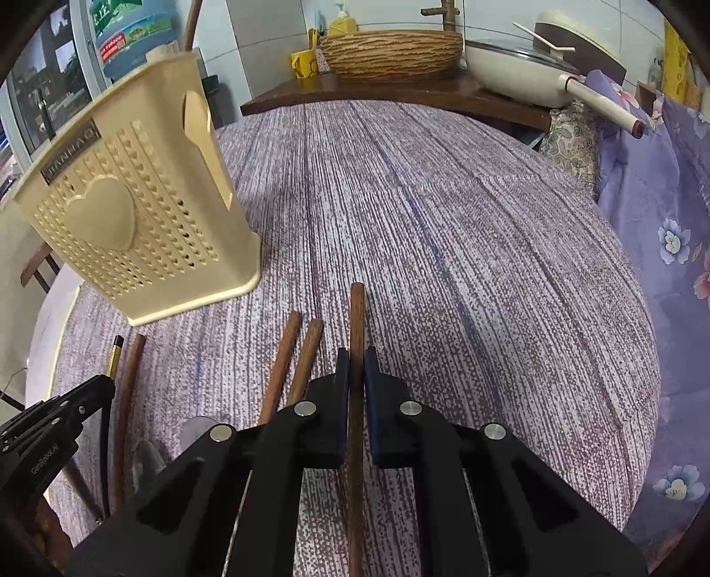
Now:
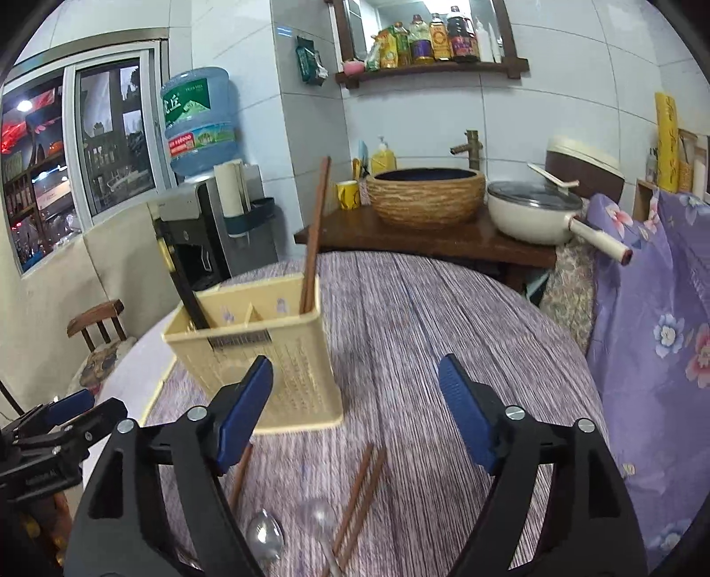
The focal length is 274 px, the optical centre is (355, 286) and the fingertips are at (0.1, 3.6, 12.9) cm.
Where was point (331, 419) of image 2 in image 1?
[237, 280]
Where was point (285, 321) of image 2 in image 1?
[108, 92]
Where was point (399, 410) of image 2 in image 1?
[346, 258]
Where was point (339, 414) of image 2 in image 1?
[251, 272]
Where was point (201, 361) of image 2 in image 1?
[47, 214]
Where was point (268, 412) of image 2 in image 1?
[147, 281]
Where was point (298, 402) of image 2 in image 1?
[178, 256]
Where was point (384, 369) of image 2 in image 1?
[326, 205]
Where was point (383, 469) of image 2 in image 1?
[317, 355]
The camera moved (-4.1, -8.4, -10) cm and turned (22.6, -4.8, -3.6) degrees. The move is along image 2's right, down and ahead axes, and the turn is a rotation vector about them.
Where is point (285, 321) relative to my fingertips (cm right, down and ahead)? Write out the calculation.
In image 1: (108, 92)
Lens distortion: too large to triangulate
Depth by eye ≈ 19.1 cm
Right of the camera ≈ -5.1 cm
Down from the camera ≈ 2.5 cm
From the fingertips = (right, down, depth) − fingertips = (-5.1, 2.5, 19.1) − (0.1, 3.6, 12.9) = (-5.2, -1.1, 6.2) cm
Would the fingertips close on that exact spot? no
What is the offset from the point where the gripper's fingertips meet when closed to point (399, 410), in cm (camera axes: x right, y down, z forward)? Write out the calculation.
In image 1: (346, 258)
Lens distortion: too large to triangulate
Depth by eye ≈ 28.1 cm
Right of the camera ≈ 4.9 cm
Down from the camera ≈ 13.8 cm
From the fingertips = (right, down, depth) − fingertips = (4.9, 13.8, 28.1) − (0.1, 3.6, 12.9) = (4.8, 10.2, 15.2) cm
Would the fingertips close on that exact spot? no
